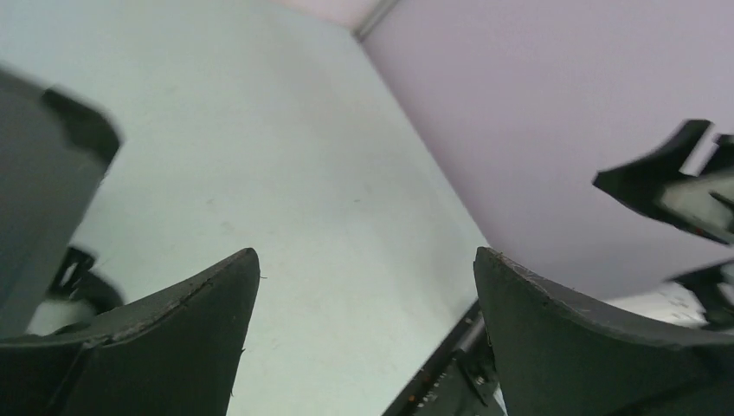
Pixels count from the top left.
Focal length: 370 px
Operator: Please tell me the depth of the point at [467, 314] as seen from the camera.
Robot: 64.7 centimeters
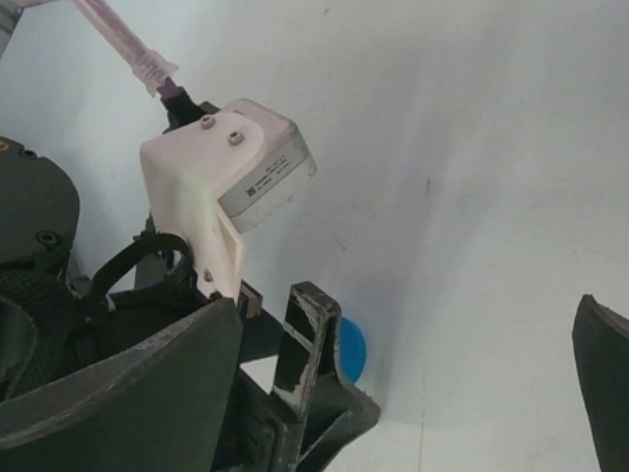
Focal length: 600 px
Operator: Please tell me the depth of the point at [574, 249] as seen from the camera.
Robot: 29.2 centimeters
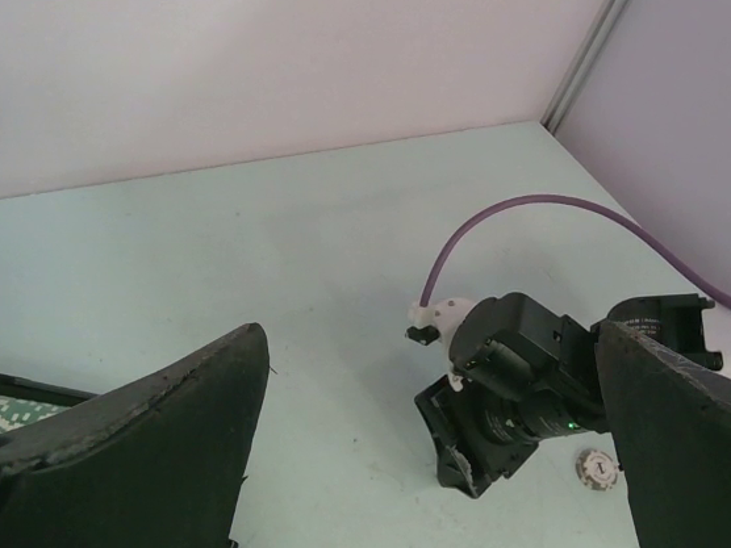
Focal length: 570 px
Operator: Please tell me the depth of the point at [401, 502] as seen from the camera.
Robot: 52.8 centimeters
